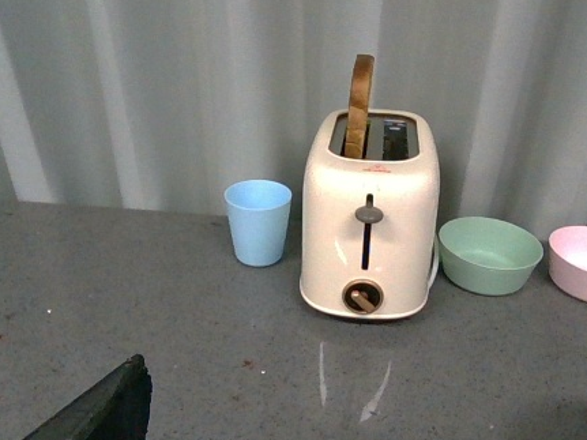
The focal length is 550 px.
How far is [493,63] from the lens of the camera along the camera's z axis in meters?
0.61

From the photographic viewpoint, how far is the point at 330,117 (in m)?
0.63

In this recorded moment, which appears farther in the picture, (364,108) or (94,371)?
(364,108)

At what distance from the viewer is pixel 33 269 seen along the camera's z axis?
64.4cm

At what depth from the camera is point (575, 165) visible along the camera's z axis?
647 millimetres

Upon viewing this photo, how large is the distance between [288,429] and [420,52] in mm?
463

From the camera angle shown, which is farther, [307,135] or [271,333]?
[307,135]

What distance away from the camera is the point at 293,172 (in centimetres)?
74.8

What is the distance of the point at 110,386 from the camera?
0.09 m

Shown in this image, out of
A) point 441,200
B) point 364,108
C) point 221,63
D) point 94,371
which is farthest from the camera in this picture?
point 441,200

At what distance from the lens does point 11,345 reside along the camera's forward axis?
1.710ft

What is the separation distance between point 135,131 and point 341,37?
28.4 centimetres

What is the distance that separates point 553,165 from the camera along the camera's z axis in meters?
0.67

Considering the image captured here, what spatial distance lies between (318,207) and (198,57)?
0.991ft

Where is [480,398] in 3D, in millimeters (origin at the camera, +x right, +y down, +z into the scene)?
(163, 155, 455)

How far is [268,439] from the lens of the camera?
16.41 inches

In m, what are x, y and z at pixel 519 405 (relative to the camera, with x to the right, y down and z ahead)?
(0.195, 0.160, 0.448)

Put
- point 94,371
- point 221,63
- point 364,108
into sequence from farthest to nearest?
1. point 221,63
2. point 364,108
3. point 94,371

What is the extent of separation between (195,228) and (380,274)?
1.041 feet

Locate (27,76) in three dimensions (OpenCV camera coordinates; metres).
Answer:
(-0.330, -0.177, 0.708)

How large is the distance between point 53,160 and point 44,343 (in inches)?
13.05

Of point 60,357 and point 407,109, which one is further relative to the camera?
point 407,109

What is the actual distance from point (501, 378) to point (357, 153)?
0.819ft
